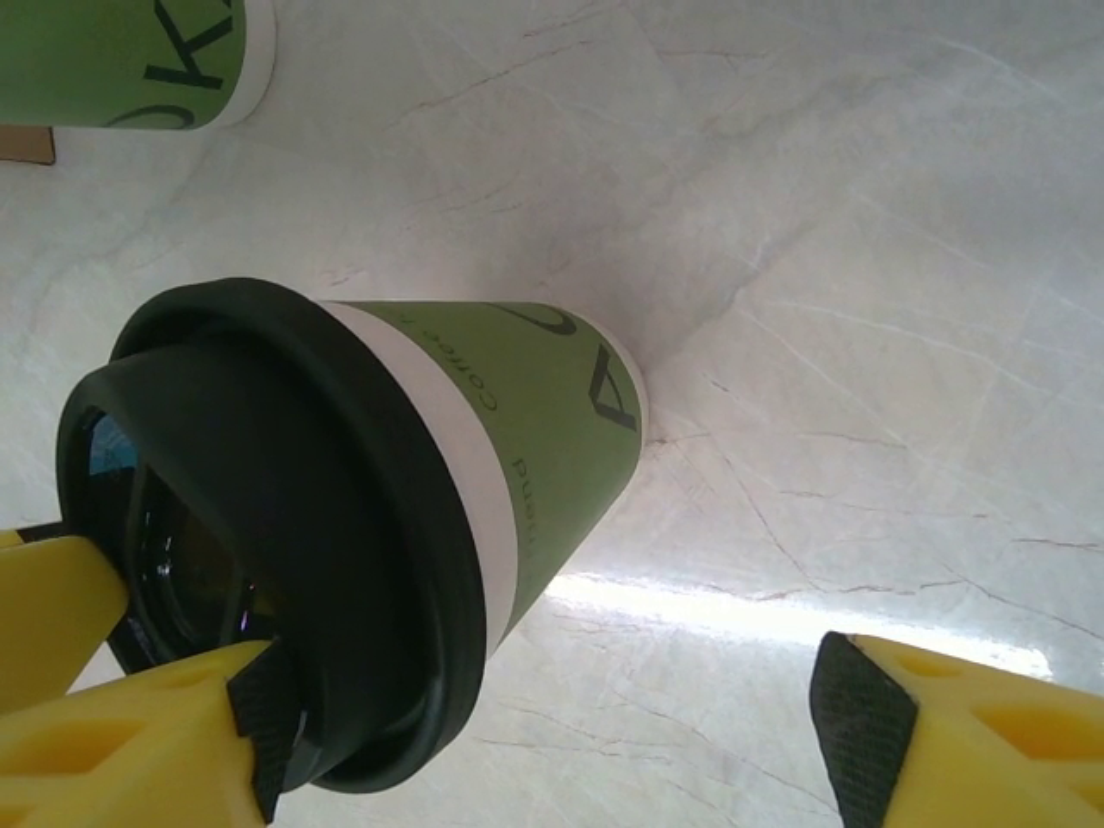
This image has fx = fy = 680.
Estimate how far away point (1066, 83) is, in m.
0.14
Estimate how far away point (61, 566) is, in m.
0.11
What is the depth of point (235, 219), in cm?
25.5
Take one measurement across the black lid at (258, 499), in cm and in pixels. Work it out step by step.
Actual span ≈ 8.3 cm
Edge pixels: (179, 290), (368, 790)
Span in pixels = √((368 − 179)² + (790 − 290)²) = 535 px
